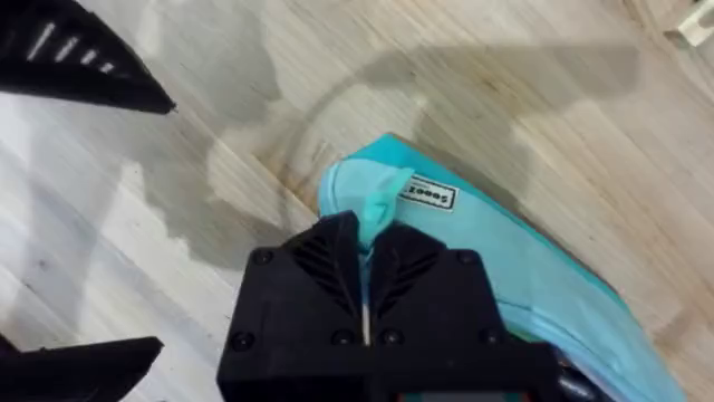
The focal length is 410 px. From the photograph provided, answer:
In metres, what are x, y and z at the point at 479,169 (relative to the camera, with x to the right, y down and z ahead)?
(0.077, -0.017, 0.270)

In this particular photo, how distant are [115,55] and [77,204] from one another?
0.225 m

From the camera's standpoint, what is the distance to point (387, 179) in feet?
0.709

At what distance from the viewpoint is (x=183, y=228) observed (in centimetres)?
31.2

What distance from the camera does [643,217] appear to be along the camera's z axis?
0.861 feet

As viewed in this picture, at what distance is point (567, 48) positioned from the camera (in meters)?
0.248

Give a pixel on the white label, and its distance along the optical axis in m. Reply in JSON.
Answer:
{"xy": [425, 194], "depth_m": 0.221}

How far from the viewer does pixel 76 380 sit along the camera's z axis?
0.145 metres

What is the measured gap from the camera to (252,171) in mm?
294

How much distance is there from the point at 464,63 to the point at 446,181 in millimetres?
78

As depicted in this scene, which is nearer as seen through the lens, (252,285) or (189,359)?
(252,285)

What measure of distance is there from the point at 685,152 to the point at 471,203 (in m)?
0.148

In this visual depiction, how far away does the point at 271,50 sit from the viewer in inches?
10.75

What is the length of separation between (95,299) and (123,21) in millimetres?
222

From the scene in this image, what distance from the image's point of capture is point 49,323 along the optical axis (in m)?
0.351

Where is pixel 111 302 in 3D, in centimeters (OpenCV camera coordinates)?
(-20.7, 8.8, 33.7)

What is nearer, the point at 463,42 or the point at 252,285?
the point at 252,285

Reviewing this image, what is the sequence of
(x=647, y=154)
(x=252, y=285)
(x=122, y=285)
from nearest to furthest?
(x=252, y=285) < (x=647, y=154) < (x=122, y=285)
